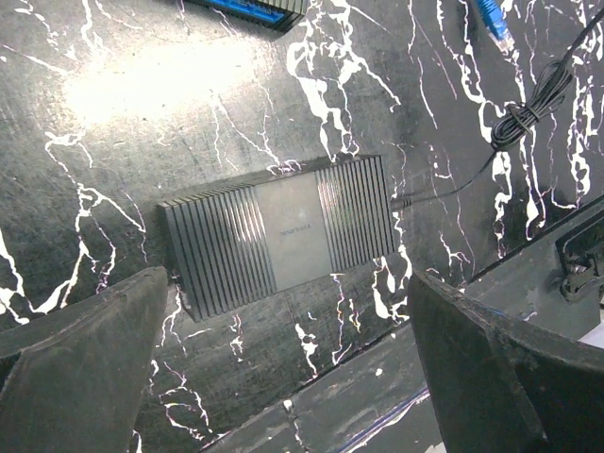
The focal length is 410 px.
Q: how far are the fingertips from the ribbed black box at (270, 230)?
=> 9.6 centimeters
